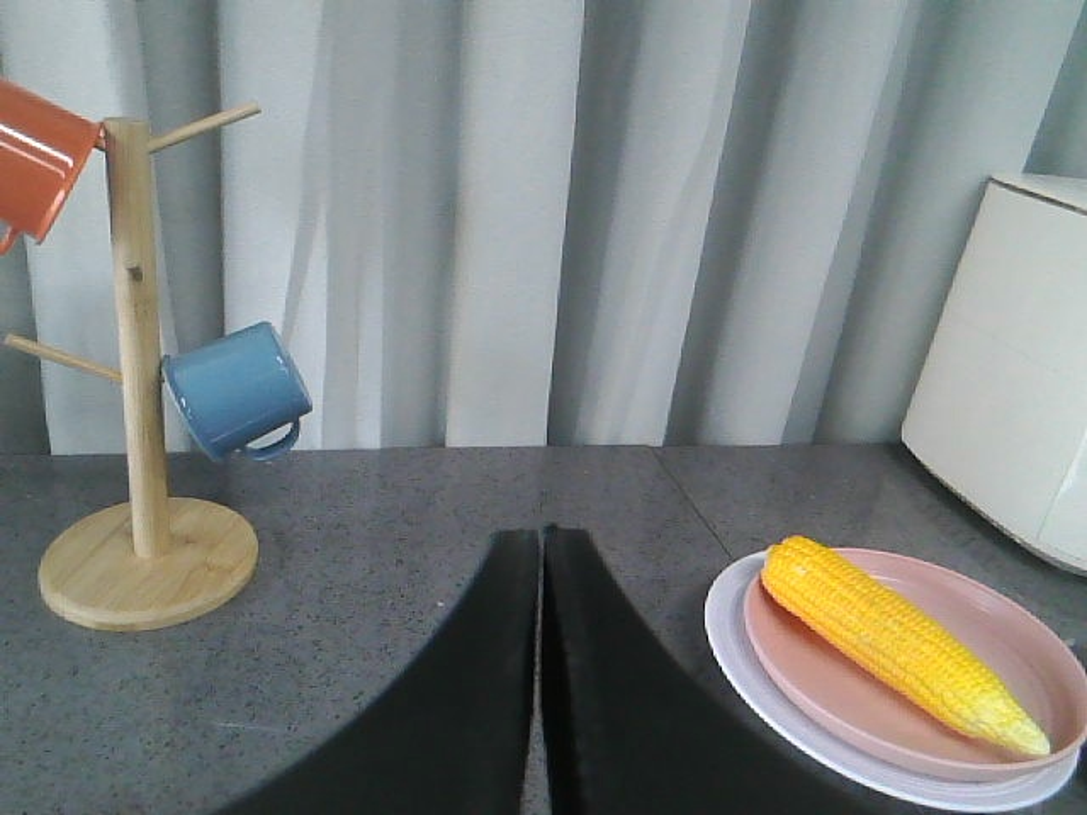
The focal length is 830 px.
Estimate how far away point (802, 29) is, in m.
0.687
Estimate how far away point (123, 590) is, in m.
0.521
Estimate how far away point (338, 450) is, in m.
0.726
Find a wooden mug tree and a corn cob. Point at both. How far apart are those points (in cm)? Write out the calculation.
Wooden mug tree: at (141, 511), depth ≈ 53.7 cm
Corn cob: at (895, 642), depth ≈ 50.1 cm
Difference in the image plane ≈ 47.0 cm
Depth difference = 53.7 - 50.1 = 3.6 cm
Total distance = √(difference in the image plane² + depth difference²) = √(47.0² + 3.6²) = 47.1 cm
